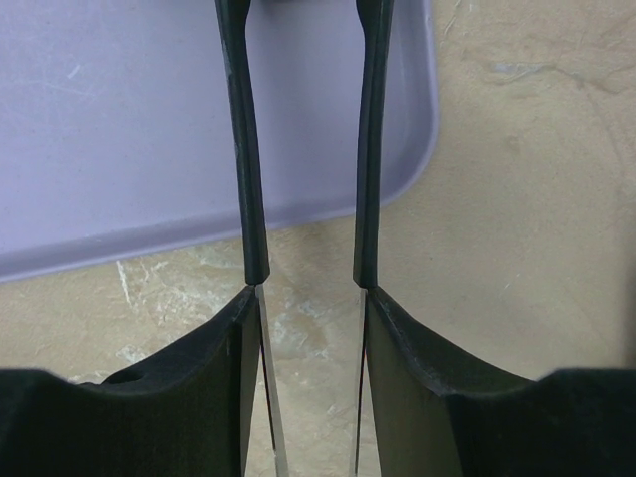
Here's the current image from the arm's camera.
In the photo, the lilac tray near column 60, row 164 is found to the left of the gripper.
